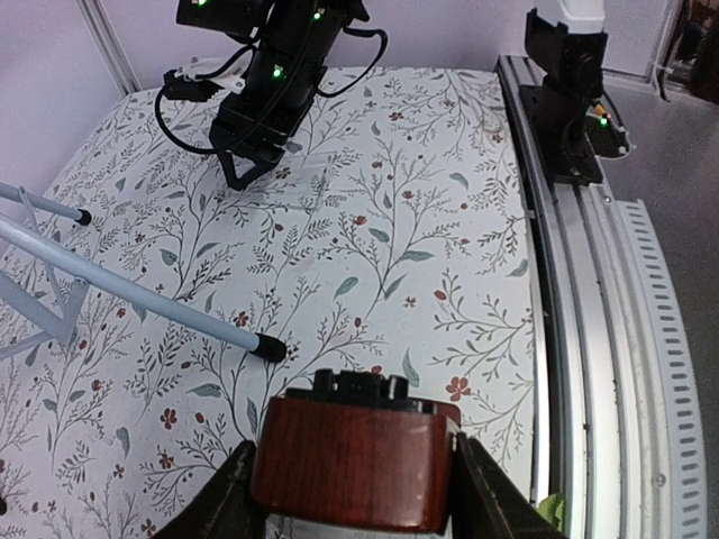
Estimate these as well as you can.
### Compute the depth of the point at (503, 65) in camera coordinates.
52 cm or so.

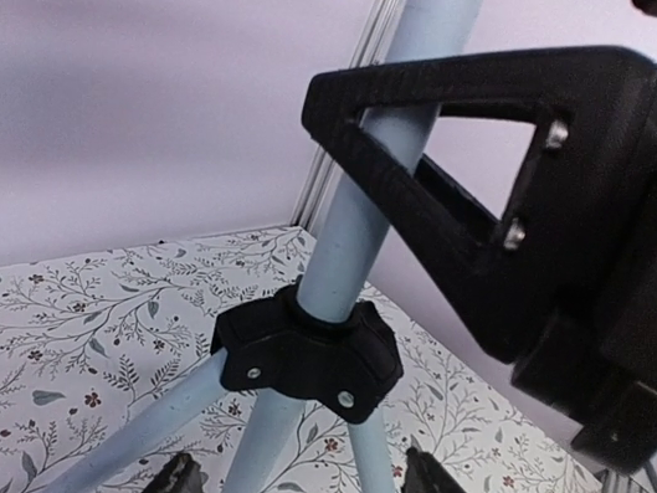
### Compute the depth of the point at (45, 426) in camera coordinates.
29 cm or so.

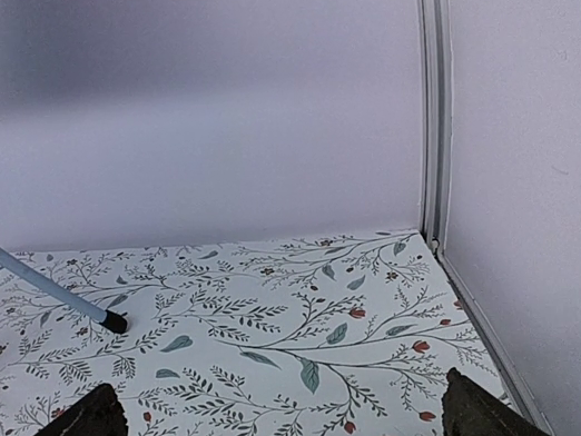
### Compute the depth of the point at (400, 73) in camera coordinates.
44 cm or so.

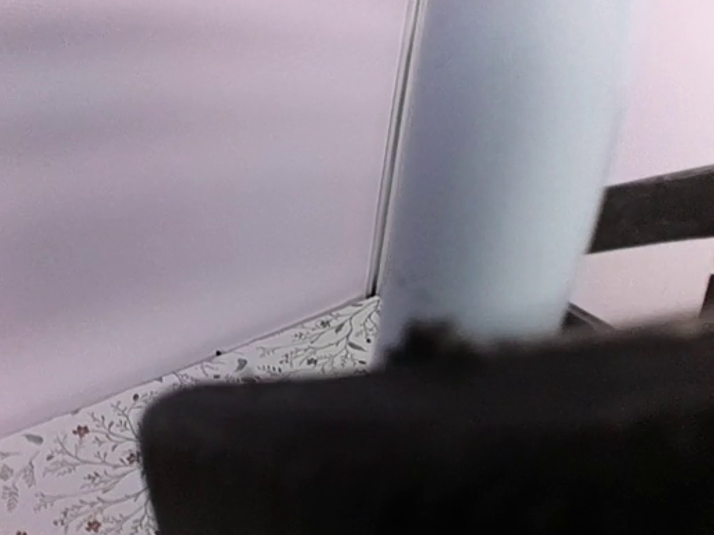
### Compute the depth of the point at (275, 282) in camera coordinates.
65 cm or so.

